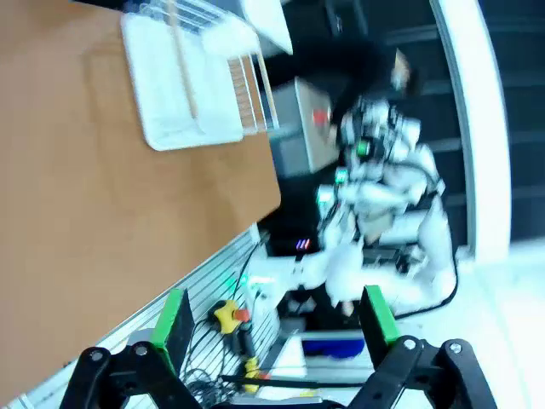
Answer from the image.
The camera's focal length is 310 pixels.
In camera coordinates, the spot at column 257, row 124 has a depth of 1.073 m.
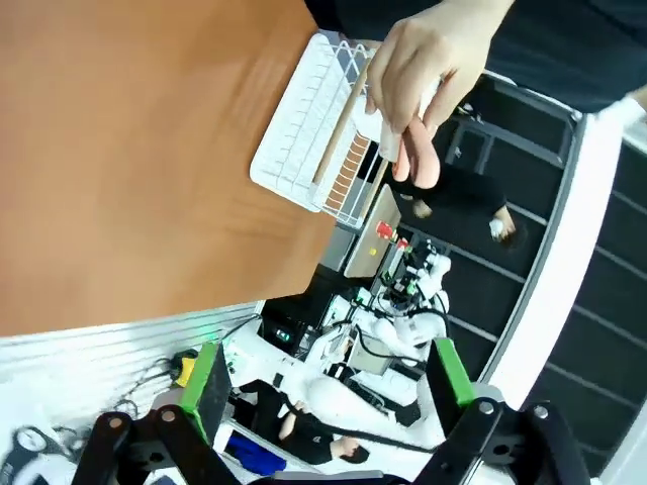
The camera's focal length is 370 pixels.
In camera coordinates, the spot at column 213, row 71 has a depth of 0.442 m.
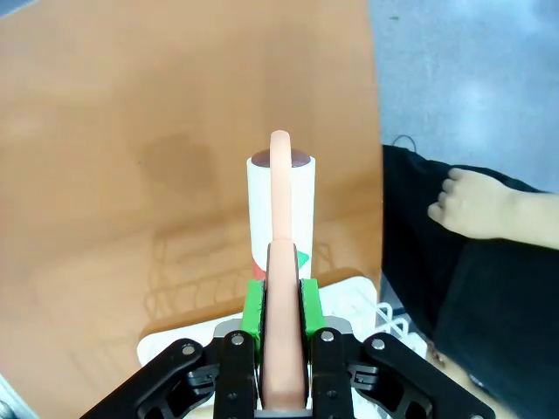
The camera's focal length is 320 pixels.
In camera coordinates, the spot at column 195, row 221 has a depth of 0.315 m.
